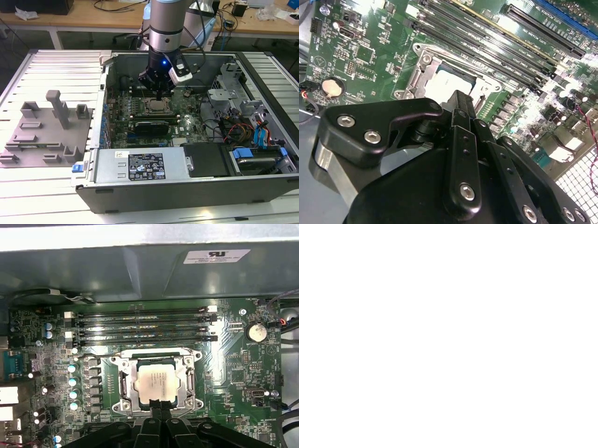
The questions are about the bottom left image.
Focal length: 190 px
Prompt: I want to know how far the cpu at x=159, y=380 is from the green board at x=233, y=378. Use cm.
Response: 8.7 centimeters

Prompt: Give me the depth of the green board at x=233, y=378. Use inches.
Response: 8.3 inches

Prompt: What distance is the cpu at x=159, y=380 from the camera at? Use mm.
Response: 201 millimeters

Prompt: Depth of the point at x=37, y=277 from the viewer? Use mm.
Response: 124 millimeters

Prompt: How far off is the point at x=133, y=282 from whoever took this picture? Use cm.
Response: 14.1 centimeters

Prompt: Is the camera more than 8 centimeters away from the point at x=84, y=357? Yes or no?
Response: Yes

